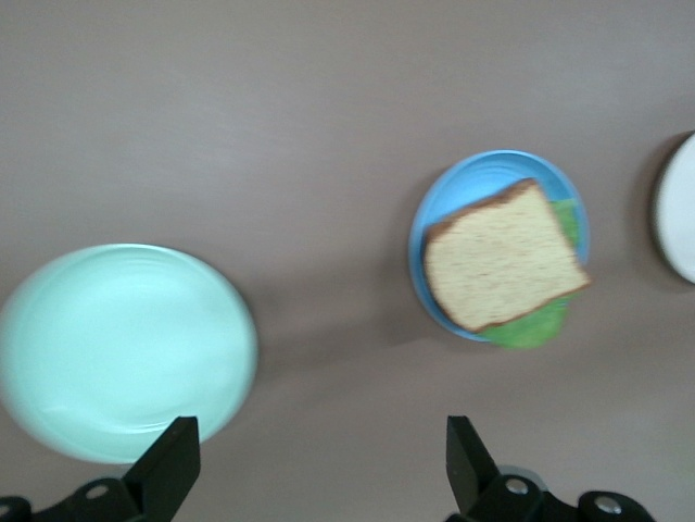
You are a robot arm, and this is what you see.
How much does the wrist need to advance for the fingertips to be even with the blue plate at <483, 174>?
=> ~28.2 cm
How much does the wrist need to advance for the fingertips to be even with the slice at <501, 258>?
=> ~27.3 cm
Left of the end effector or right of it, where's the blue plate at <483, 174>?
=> right
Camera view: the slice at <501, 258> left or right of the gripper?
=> right
